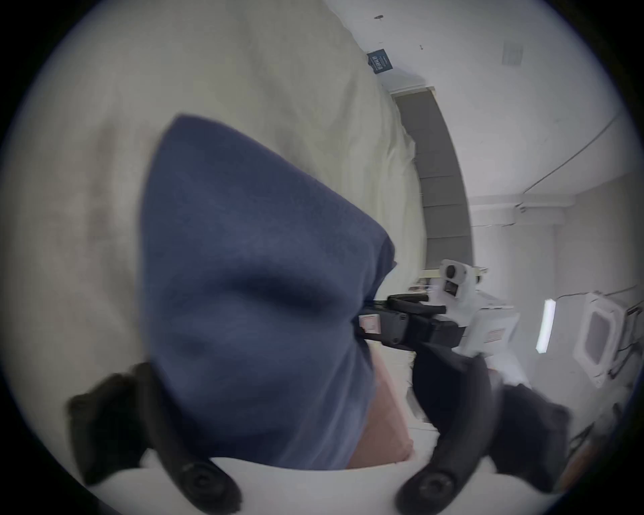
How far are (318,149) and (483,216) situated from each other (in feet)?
10.06

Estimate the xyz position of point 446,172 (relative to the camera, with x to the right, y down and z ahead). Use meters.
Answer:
(0.653, -0.451, 0.796)

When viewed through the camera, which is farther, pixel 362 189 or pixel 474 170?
pixel 474 170

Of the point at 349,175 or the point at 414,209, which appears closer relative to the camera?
the point at 349,175

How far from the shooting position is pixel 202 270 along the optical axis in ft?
0.20

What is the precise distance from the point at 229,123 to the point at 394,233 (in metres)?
0.41

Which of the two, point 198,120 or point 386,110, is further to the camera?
point 386,110

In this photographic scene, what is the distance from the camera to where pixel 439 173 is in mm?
816

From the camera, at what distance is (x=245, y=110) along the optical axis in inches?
3.40

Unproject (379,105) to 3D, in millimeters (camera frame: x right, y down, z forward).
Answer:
(177, -478, 450)

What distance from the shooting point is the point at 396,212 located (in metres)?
0.47

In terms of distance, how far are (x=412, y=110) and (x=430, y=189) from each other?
54.0 centimetres

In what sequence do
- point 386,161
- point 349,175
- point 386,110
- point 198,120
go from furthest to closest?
point 386,110 → point 386,161 → point 349,175 → point 198,120

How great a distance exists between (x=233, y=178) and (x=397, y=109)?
1249 mm

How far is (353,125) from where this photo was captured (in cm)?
24.1

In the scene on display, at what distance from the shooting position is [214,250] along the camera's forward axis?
0.210ft

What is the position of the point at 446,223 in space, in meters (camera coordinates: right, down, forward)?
(0.630, -0.175, 0.824)

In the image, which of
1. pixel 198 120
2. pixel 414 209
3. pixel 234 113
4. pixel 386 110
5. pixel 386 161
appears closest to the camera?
pixel 198 120

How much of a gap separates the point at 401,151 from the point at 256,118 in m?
0.76

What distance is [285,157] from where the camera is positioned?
12.1 centimetres

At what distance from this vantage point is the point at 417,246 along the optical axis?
29.37 inches

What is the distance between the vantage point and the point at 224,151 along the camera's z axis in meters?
0.07

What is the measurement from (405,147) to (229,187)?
3.057 feet
